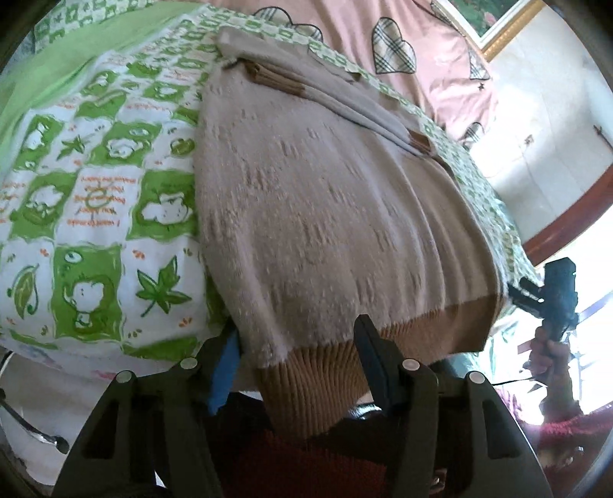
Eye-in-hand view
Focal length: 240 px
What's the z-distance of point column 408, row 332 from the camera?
Roughly 160 millimetres.

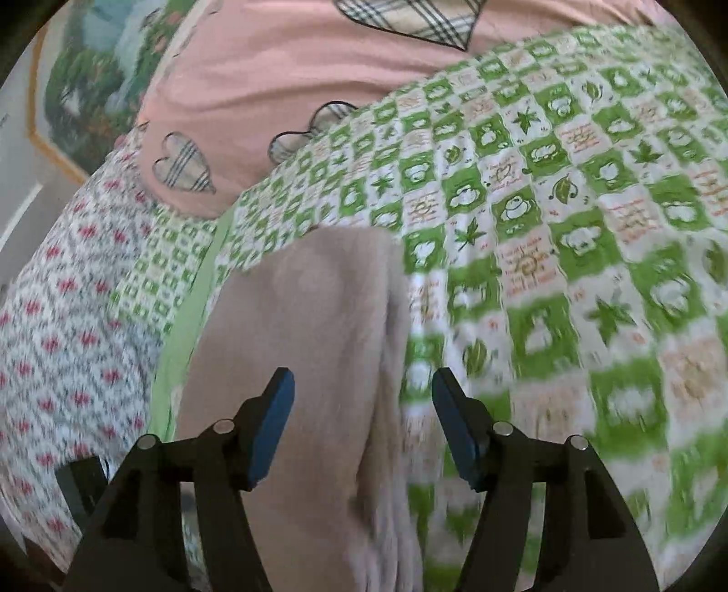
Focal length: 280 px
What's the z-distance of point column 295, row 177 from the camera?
Roughly 426 millimetres.

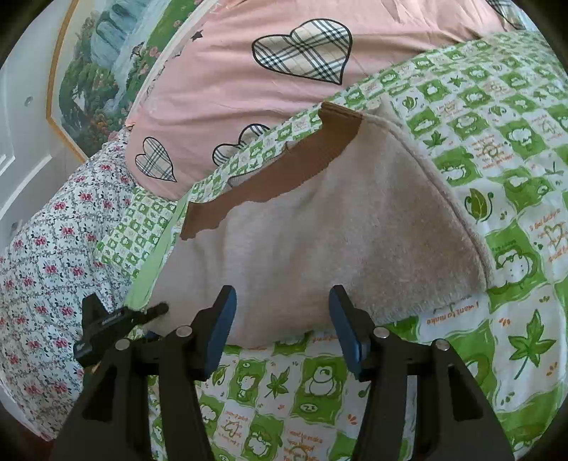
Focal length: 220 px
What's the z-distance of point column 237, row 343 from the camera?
Roughly 190 millimetres.

